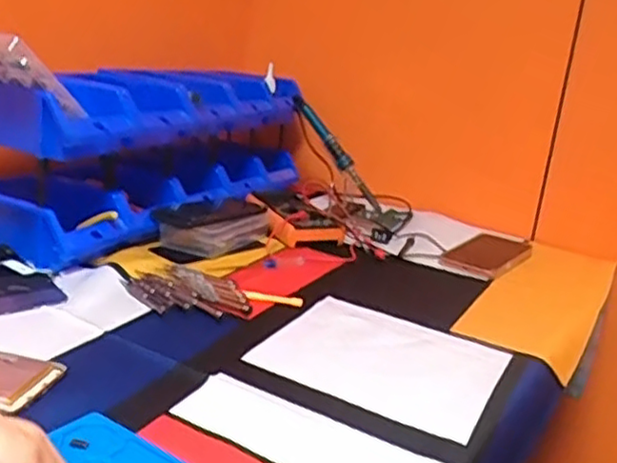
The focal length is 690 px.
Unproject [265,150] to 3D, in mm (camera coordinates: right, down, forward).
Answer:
(-73, -136, 1166)

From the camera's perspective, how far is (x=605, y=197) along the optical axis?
0.89 metres

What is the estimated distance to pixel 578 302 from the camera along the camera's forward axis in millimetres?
867

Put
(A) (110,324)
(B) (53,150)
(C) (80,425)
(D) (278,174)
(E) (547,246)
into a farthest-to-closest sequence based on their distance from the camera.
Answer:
(D) (278,174), (E) (547,246), (B) (53,150), (A) (110,324), (C) (80,425)

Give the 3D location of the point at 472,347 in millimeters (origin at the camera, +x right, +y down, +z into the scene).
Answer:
(162, 114, 691)

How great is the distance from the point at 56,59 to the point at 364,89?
0.90 meters

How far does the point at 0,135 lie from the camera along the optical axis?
0.77 metres

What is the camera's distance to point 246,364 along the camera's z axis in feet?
1.97

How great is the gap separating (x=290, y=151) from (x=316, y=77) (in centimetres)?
13.5

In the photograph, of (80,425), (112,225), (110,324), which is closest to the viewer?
(80,425)

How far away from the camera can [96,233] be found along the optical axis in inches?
31.04

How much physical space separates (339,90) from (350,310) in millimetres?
603

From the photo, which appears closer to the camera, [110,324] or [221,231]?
[110,324]

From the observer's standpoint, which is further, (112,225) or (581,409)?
(581,409)

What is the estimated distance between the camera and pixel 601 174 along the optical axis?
2.761ft

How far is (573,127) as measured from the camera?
755 millimetres

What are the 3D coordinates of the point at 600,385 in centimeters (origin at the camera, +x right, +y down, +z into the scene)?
(45.8, 24.2, 110.5)

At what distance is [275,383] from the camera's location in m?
0.57

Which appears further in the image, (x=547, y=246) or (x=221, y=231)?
(x=547, y=246)

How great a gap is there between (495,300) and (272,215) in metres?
0.32

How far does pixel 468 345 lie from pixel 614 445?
640 millimetres

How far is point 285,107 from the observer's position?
3.744 feet

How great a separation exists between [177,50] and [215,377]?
1004 millimetres
